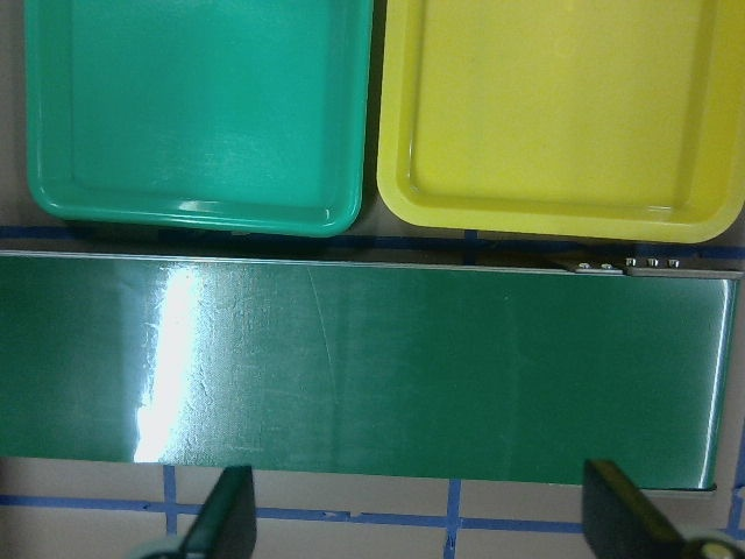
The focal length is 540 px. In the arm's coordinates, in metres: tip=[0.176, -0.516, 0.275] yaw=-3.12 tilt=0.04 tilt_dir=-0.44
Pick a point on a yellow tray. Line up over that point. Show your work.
Yellow tray: at (560, 117)
Going straight down, the gripper lands at: (405, 335)
Gap right in the picture ≈ 0.119 m
Gap up in the picture ≈ 0.153 m
Picture right, in the arm's axes = (cos(yaw), sin(yaw)) = (cos(-3.12), sin(-3.12)) = (-1.000, -0.022)
Picture up, in the arm's axes = (-sin(yaw), cos(yaw)) = (0.022, -1.000)
Move = gap right × picture right + gap up × picture up = 0.119 × (-1.000, -0.022) + 0.153 × (0.022, -1.000) = (-0.116, -0.156) m
Goal = tip + move = (0.176, -0.516) + (-0.116, -0.156) = (0.060, -0.672) m
Length of the move = √((-0.116)² + (-0.156)²) = 0.194 m
Lined up before the move (within 0.02 m)? 0.194 ≥ 0.02, so no
